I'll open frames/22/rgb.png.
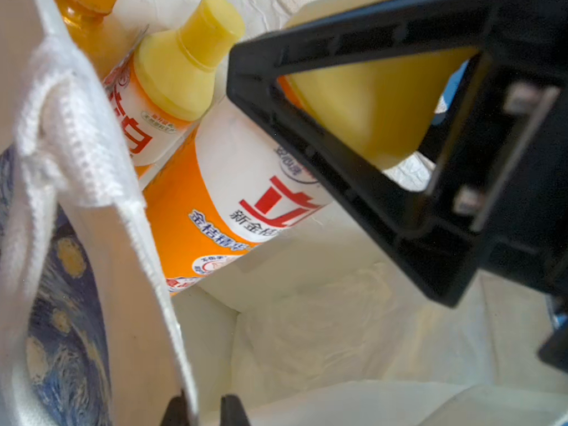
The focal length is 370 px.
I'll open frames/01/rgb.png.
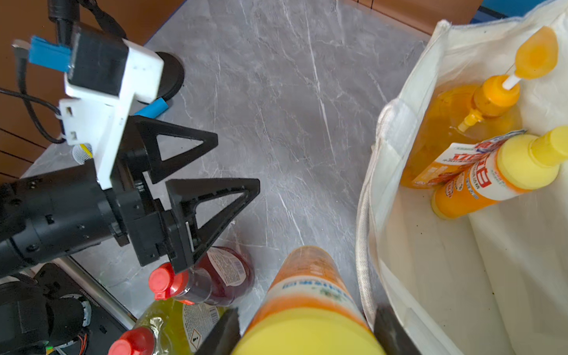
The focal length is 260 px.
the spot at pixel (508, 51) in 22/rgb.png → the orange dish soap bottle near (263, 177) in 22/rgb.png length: 8.1 cm
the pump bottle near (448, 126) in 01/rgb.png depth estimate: 28.1 cm
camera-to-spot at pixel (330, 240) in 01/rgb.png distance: 44.2 cm
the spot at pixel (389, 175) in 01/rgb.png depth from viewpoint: 21.4 cm
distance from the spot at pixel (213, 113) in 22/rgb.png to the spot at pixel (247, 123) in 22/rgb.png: 2.4 cm
